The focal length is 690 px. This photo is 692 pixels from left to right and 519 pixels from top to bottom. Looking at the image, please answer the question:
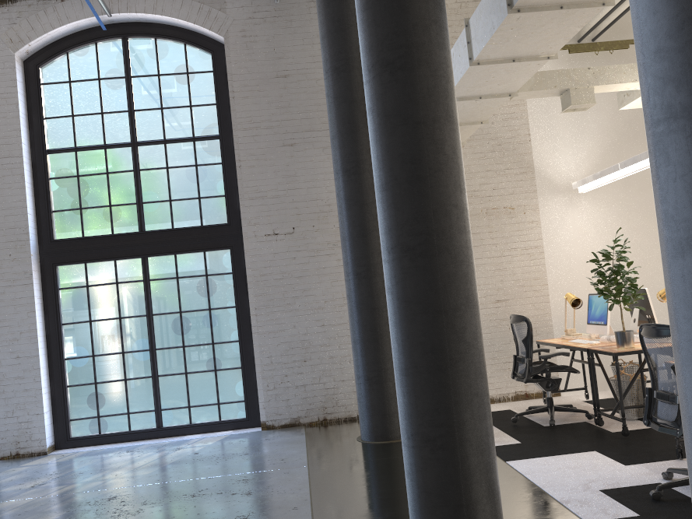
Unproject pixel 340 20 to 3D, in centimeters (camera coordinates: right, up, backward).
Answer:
(-6, 242, -701)

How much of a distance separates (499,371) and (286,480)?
3.59 meters

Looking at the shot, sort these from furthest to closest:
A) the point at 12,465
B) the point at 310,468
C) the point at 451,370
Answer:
the point at 12,465 > the point at 310,468 > the point at 451,370

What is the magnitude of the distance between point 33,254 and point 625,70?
6.67 meters

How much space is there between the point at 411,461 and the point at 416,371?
1.70ft

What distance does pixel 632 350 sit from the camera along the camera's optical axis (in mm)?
5951

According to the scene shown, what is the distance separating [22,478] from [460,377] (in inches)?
199

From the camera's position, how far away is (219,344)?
8.43m

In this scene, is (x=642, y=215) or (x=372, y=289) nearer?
(x=372, y=289)

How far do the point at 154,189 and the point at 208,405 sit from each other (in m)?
2.73

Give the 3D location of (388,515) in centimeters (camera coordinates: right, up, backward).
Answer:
(28, -167, -449)

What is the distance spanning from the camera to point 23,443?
7873 mm

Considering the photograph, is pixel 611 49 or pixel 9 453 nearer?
pixel 9 453

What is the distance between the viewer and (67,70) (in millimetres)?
8504

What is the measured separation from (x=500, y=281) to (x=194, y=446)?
406 cm

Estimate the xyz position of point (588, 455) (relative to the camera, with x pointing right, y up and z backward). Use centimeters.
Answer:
(192, -156, -549)

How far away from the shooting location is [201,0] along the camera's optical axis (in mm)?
8364

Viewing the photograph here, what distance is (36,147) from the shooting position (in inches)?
329

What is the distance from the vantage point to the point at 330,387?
26.8ft

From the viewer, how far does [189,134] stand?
337 inches

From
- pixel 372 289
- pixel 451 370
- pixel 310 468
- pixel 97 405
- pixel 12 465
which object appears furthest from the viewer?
pixel 97 405

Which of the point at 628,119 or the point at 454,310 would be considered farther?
the point at 628,119

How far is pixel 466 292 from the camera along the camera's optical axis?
3.83m
